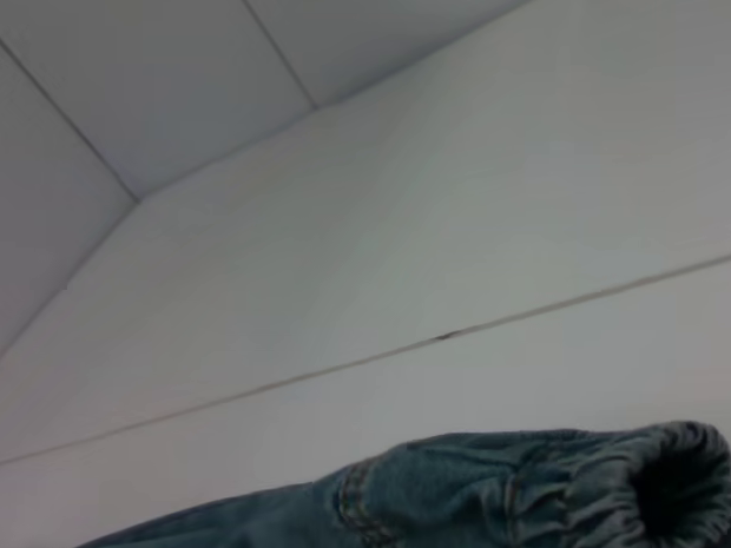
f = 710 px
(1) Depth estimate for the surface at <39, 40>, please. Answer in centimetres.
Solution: 99.3 centimeters
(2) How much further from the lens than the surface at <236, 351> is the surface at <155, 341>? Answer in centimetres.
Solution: 12.0 centimeters
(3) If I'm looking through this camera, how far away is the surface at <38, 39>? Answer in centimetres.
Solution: 99.1 centimeters
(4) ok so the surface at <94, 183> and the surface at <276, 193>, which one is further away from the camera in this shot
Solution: the surface at <94, 183>
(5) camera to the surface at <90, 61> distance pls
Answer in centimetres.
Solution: 99.6 centimeters
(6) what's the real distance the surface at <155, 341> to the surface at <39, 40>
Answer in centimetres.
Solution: 54.1 centimeters
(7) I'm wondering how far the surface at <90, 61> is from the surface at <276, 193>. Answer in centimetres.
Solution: 36.9 centimeters
